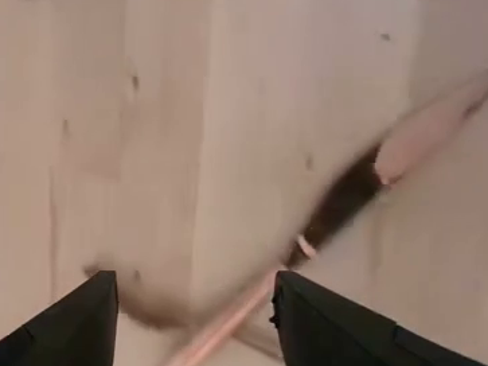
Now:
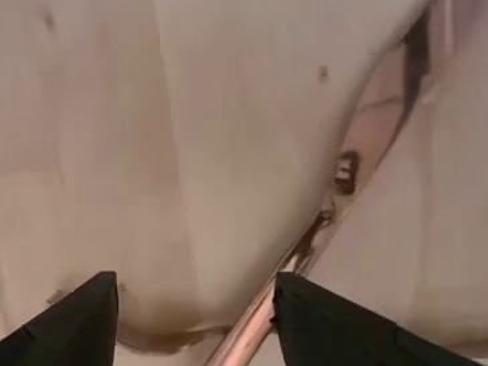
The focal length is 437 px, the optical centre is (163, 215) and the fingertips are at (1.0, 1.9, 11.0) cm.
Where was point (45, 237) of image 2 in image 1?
[95, 222]
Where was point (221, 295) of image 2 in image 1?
[205, 295]
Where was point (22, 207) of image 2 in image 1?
[86, 198]
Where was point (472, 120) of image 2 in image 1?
[416, 223]
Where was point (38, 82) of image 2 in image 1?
[118, 119]
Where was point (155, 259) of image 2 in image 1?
[164, 256]
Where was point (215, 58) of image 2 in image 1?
[237, 131]
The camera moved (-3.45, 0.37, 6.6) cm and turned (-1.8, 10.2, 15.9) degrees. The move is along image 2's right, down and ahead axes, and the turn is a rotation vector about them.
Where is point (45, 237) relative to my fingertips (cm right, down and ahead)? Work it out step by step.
Same point in image 1: (95, 222)
Lens distortion: small
With the camera's turn undone = (95, 222) rotated by (1.8, -10.2, -15.9) degrees = (16, 239)
Parallax in x = 16 − 45 = -29 px
Pixels from centre = 16 − 163 = -147 px
Depth = (focal length × move right − pixels from centre × move ahead) ÷ parallax = (437 × (-3.45) − (-147) × 6.6) ÷ (-29) = (-1507.65 − (-970.2)) ÷ (-29) = -537.45 ÷ (-29) = 18.5 cm
Right of the camera = (x − centre x) × depth ÷ focal length = (45 − 163) × 18.5 ÷ 437 = -5.0 cm
Down from the camera = (y − centre y) × depth ÷ focal length = (237 − 215) × 18.5 ÷ 437 = 0.9 cm
From the fingertips = (right, down, depth) − fingertips = (-5.0, 0.9, 18.5) − (1.0, 1.9, 11.0) = (-6.0, -1.0, 7.5) cm
Would closing now pinch that exact spot? no
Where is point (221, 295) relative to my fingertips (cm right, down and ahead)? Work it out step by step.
Same point in image 1: (205, 295)
Lens distortion: small
With the camera's turn undone = (205, 295) rotated by (1.8, -10.2, -15.9) degrees = (146, 277)
Parallax in x = 146 − 221 = -75 px
Pixels from centre = 146 − 163 = -17 px
Depth = (focal length × move right − pixels from centre × move ahead) ÷ parallax = (437 × (-3.45) − (-17) × 6.6) ÷ (-75) = (-1507.65 − (-112.2)) ÷ (-75) = -1395.45 ÷ (-75) = 18.6 cm
Right of the camera = (x − centre x) × depth ÷ focal length = (221 − 163) × 18.6 ÷ 437 = 2.5 cm
Down from the camera = (y − centre y) × depth ÷ focal length = (295 − 215) × 18.6 ÷ 437 = 3.4 cm
From the fingertips = (right, down, depth) − fingertips = (2.5, 3.4, 18.6) − (1.0, 1.9, 11.0) = (1.5, 1.5, 7.6) cm
Would closing now pinch that exact spot? no
